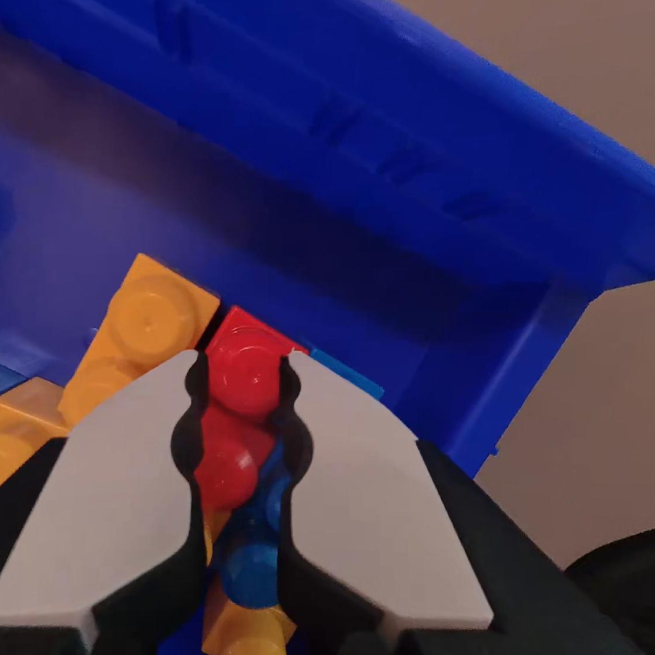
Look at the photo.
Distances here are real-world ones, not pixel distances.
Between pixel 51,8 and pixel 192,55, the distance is 51 mm.
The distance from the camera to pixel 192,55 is 136 mm.
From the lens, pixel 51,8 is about 144 mm away.
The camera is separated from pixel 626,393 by 240 mm.
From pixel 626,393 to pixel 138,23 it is 241 mm.
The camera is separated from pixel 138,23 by 132 mm.
